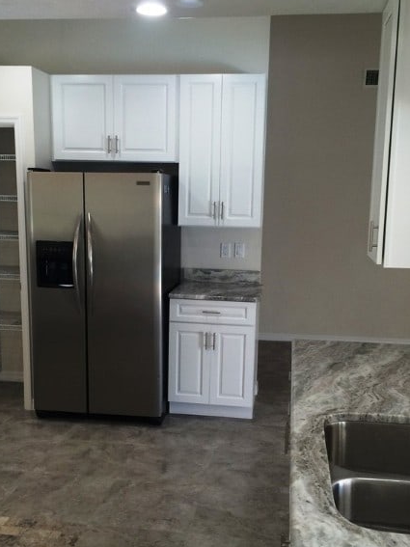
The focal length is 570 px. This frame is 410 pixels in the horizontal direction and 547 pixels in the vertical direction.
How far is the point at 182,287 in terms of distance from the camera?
423 cm

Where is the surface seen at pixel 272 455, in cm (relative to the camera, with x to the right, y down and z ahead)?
(42, 115, 357)

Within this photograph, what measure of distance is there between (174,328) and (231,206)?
96 centimetres

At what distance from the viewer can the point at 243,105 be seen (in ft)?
13.3

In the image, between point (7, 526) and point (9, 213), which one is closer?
point (7, 526)

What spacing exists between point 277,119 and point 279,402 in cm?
305

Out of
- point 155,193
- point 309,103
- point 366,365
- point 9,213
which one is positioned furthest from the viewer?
point 309,103

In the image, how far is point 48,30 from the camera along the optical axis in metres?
4.35

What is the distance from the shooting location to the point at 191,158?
412cm

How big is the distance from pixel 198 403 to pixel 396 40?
278cm

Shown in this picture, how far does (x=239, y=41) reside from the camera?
4.21 m

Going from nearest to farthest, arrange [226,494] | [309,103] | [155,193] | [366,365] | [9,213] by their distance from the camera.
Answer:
1. [366,365]
2. [226,494]
3. [155,193]
4. [9,213]
5. [309,103]

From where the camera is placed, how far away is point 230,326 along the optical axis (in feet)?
13.1

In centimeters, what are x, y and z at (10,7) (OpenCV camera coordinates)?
(-88, -119, 260)

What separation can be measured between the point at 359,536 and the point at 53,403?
127 inches

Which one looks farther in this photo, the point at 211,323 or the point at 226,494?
the point at 211,323

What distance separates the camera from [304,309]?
6270 millimetres

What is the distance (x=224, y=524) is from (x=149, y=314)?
1.51 meters

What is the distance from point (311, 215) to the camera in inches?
241

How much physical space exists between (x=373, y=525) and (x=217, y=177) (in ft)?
9.67

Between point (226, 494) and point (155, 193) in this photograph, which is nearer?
point (226, 494)

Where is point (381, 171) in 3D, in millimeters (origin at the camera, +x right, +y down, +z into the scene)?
(699, -404, 2293)

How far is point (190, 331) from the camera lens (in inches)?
158
